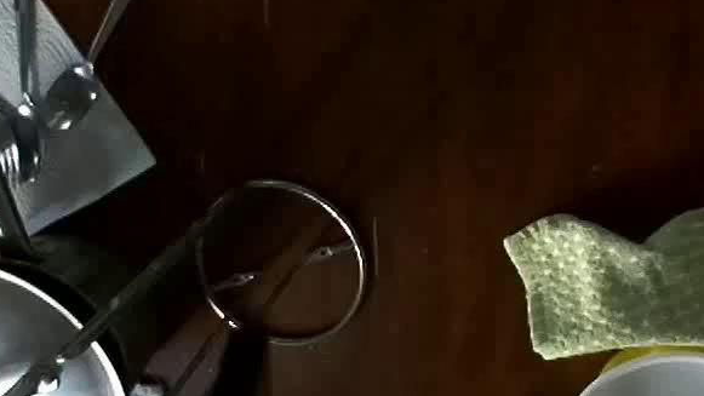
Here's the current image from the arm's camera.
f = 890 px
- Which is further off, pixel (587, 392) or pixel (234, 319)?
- pixel (234, 319)
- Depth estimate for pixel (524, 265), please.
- roughly 58.2 centimeters
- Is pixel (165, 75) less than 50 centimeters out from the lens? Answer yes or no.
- no
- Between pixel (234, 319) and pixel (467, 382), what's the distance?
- roughly 17.6 centimeters
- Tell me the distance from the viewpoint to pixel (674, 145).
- roughly 53.8 centimeters
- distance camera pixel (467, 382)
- roughly 62.8 centimeters
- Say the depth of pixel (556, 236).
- roughly 56.5 centimeters
